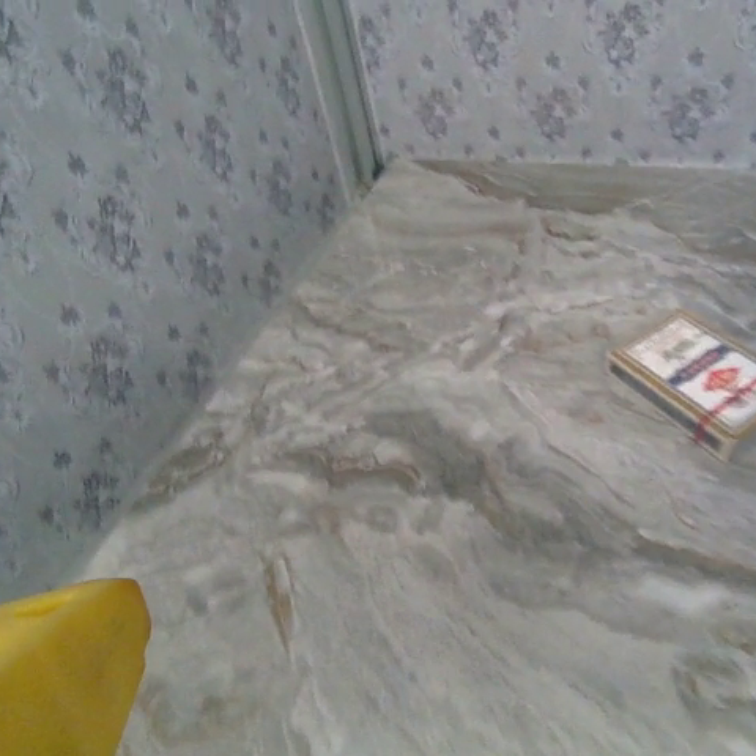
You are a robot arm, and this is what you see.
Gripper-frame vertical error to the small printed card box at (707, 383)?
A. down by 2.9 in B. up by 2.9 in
A. down by 2.9 in
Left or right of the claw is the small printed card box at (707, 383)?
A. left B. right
B. right
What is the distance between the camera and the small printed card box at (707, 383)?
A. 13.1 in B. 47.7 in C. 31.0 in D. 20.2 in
A. 13.1 in
